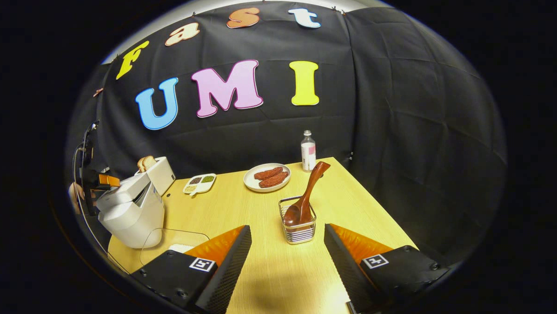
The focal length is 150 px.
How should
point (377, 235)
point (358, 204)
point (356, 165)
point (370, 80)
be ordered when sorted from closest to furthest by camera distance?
point (377, 235)
point (358, 204)
point (370, 80)
point (356, 165)

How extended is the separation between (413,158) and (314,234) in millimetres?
740

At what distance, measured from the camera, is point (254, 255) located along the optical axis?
291 mm

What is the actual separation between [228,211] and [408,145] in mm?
954

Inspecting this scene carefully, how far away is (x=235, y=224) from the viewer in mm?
407

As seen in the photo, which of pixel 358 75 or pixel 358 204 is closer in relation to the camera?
pixel 358 204

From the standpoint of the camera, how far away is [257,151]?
2.793 ft

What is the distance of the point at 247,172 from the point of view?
2.217ft

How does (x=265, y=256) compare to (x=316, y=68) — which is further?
(x=316, y=68)

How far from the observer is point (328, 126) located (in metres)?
0.901

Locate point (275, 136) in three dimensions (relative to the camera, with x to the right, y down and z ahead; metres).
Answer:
(-0.020, -0.131, 0.845)

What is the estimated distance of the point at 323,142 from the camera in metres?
0.938

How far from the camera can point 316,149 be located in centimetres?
94.3

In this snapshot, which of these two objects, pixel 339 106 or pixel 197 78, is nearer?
pixel 197 78

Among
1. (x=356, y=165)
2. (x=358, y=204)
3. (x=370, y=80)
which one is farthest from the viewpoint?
(x=356, y=165)

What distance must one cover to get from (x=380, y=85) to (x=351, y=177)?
694mm

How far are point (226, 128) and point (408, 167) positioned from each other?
1.059m

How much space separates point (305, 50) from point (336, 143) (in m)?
0.742

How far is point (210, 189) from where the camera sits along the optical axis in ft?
2.018

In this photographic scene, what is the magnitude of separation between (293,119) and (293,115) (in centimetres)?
3.1

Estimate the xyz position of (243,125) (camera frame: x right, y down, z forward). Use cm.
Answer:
(-18.8, -19.3, 77.8)

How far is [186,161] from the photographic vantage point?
0.766 metres

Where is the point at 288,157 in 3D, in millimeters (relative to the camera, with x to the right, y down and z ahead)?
(64, 5, 916)
